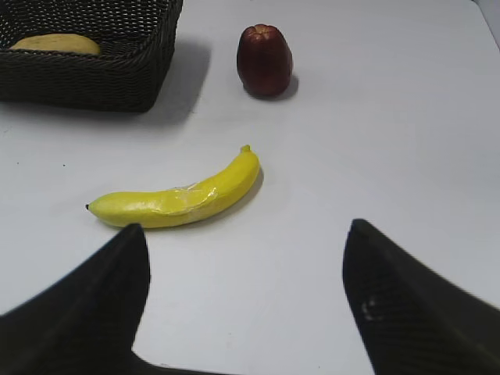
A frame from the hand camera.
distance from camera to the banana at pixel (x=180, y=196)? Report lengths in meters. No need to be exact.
I'd say 0.37 meters.
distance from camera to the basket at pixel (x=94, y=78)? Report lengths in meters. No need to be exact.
I'd say 0.43 meters.
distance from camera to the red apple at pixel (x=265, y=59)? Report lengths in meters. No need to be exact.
I'd say 0.45 meters.
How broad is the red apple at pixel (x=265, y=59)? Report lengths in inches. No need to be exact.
The red apple at pixel (x=265, y=59): about 3 inches.
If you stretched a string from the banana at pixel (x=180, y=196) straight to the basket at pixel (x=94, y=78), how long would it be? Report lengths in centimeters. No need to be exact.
About 18 centimeters.
